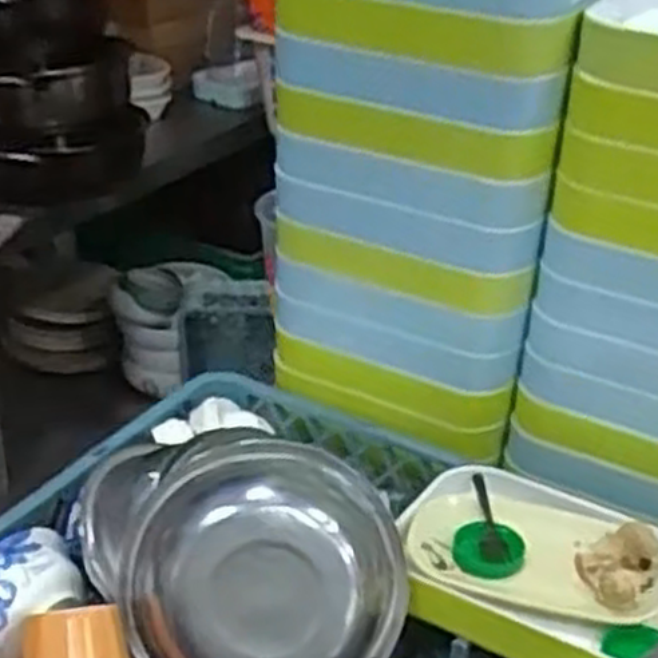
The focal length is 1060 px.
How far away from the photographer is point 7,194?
5.604 feet

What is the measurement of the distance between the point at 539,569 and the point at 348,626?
16.5 cm

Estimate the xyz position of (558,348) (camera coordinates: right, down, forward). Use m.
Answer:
(0.176, 0.016, 0.827)

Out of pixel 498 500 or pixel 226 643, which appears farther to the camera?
pixel 498 500

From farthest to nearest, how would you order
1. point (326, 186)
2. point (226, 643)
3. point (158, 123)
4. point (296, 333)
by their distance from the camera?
point (158, 123), point (296, 333), point (326, 186), point (226, 643)

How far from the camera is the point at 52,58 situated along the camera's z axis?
163.7 cm

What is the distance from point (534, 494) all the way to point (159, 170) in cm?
127.5

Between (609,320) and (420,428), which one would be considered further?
(420,428)

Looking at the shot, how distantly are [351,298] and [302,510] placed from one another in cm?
25.6

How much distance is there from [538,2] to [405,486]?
1.207 feet

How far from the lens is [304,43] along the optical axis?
2.563 feet

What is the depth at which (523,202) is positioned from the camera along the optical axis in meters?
0.778

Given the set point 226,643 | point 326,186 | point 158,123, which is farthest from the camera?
point 158,123

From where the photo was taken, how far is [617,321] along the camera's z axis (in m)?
0.789

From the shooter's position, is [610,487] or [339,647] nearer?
[339,647]

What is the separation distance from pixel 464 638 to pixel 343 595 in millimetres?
97

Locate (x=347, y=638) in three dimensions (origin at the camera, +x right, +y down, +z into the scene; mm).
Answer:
(12, 196, 655)

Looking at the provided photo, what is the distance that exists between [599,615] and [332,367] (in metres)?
0.321

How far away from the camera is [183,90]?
2.231m

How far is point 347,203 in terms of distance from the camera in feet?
2.725

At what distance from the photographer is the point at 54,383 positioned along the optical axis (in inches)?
85.03

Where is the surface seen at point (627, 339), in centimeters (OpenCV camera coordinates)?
(21.8, 0.9, 78.7)

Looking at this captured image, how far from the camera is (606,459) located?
832 millimetres
